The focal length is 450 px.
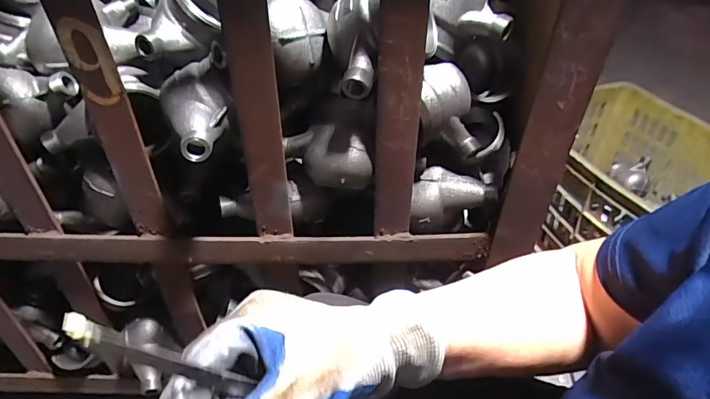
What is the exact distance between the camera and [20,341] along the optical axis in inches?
26.20

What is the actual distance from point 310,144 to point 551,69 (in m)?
0.231

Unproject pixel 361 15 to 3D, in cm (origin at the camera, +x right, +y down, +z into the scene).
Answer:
(0.6, -15.8, 38.7)

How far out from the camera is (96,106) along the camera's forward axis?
42.0 cm

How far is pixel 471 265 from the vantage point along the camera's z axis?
548 millimetres

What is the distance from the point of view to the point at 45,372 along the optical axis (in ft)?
2.353

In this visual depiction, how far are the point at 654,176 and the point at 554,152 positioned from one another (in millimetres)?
850

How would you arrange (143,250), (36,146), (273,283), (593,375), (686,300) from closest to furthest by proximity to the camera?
(686,300) < (593,375) < (36,146) < (143,250) < (273,283)

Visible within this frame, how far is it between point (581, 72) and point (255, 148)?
0.983 ft

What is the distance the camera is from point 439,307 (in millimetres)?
310

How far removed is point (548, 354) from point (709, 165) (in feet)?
3.032

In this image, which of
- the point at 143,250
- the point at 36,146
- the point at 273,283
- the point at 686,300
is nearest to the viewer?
the point at 686,300

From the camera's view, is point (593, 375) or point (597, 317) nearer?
point (593, 375)

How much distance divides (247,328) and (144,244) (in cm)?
34.1

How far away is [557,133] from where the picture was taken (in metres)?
0.412

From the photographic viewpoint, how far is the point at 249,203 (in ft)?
1.639

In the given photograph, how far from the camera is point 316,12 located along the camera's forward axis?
428mm

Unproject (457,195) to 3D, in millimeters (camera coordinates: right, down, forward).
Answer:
(111, -4, 489)

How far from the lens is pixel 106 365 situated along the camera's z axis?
72.0cm

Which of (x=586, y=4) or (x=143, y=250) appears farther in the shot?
(x=143, y=250)

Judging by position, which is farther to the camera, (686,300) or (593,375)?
(593,375)

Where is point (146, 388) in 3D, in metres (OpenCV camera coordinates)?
(-0.281, 0.254, 0.607)

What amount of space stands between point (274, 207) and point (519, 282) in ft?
0.860
